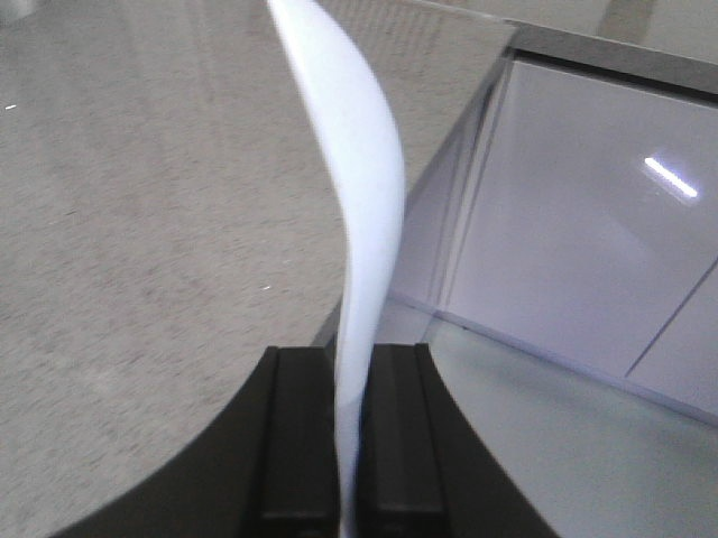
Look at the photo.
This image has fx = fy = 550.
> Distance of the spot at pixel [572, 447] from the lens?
I'd say 1194 millimeters.
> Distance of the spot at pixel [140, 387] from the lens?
I'd say 407 millimeters.
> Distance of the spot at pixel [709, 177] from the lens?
I'd say 817 millimeters.
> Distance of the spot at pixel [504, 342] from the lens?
I'd say 1306 millimeters.
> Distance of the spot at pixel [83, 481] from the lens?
I'd say 362 millimeters.
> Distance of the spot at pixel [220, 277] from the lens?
I'd say 480 millimeters.
